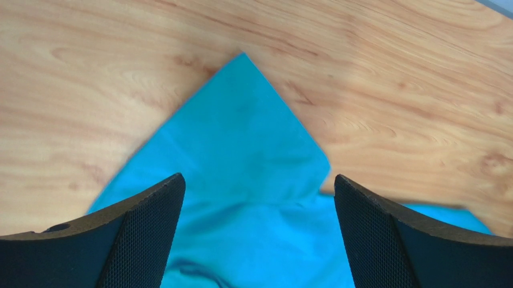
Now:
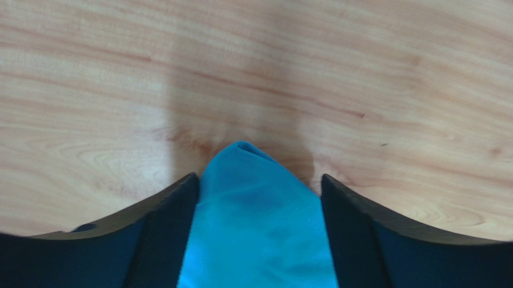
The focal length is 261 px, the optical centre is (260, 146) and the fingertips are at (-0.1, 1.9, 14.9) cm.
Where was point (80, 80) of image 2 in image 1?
[125, 17]
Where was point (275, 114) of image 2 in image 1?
[258, 49]
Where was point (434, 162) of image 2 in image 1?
[363, 90]
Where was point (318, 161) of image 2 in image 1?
[287, 85]
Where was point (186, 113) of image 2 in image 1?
[199, 45]
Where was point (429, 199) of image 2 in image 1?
[360, 117]
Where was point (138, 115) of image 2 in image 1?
[166, 44]
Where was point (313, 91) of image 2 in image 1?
[284, 34]
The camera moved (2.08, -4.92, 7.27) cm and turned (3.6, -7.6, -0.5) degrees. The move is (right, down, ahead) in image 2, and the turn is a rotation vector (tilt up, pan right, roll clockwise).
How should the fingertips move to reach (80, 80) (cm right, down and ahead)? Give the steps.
Same point in image 1: (125, 17)
Lens distortion: small
Corrected for the turn = (125, 17) rotated by (-3.6, 7.6, 0.5) degrees = (170, 42)
Disparity in x = 170 - 80 = 90 px
Pixels from centre = 170 - 260 = -90 px
Depth = (focal length * move right - pixels from centre * move ahead) / disparity = (261 * 2.08 - (-90) * 7.27) / 90 = (542.88 - (-654.3)) / 90 = 1197.18 / 90 = 13.3 cm
Right of the camera = (x - centre x) * depth / focal length = (80 - 260) * 13.3 / 261 = -9.2 cm
Down from the camera = (y - centre y) * depth / focal length = (80 - 146) * 13.3 / 261 = -3.4 cm
Offset = (right, down, depth) - fingertips = (-9.2, -3.4, 13.3) - (-0.1, 1.9, 14.9) = (-9.1, -5.3, -1.6) cm
Between the fingers? no
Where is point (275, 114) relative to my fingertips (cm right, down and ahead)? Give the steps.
Same point in image 1: (258, 49)
Lens distortion: small
Corrected for the turn = (258, 49) rotated by (-3.6, 7.6, 0.5) degrees = (293, 67)
Disparity in y = 67 - 114 = -47 px
Pixels from centre = 67 - 146 = -79 px
Depth = (focal length * move down - pixels from centre * move ahead) / disparity = (261 * (-4.92) - (-79) * 7.27) / (-47) = (-1284.12 - (-574.33)) / (-47) = -709.79 / (-47) = 15.1 cm
Right of the camera = (x - centre x) * depth / focal length = (275 - 260) * 15.1 / 261 = 0.9 cm
Down from the camera = (y - centre y) * depth / focal length = (114 - 146) * 15.1 / 261 = -1.9 cm
Offset = (right, down, depth) - fingertips = (0.9, -1.9, 15.1) - (-0.1, 1.9, 14.9) = (1.0, -3.8, 0.2) cm
Between the fingers? no
